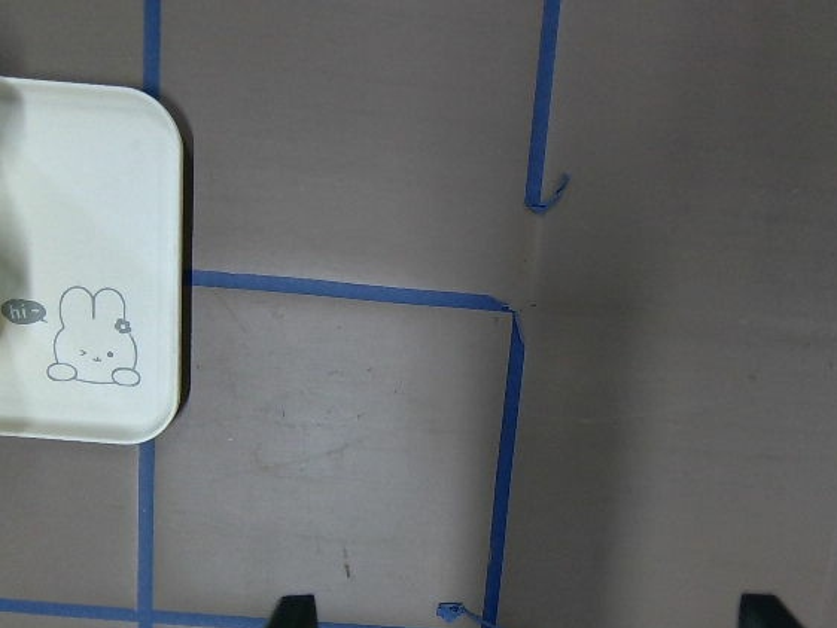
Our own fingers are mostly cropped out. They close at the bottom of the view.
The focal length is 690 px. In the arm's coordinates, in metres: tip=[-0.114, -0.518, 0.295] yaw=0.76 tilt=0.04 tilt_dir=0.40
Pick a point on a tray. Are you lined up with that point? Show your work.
Tray: at (91, 155)
Going straight down, the gripper lands at: (486, 389)
Error right in the image: about -0.242 m
Error up in the image: about 0.154 m
Image right, in the arm's axes = (cos(yaw), sin(yaw)) = (cos(0.76), sin(0.76)) = (0.725, 0.689)
Image up, in the arm's axes = (-sin(yaw), cos(yaw)) = (-0.689, 0.725)
Move = error right * image right + error up * image up = -0.242 * (0.725, 0.689) + 0.154 * (-0.689, 0.725) = (-0.282, -0.055) m
Goal = tip + move = (-0.114, -0.518) + (-0.282, -0.055) = (-0.396, -0.573) m
Distance to move = sqrt((-0.282)^2 + (-0.055)^2) = 0.287 m
Lined up (within 0.02 m)? 0.287 >= 0.02, so no
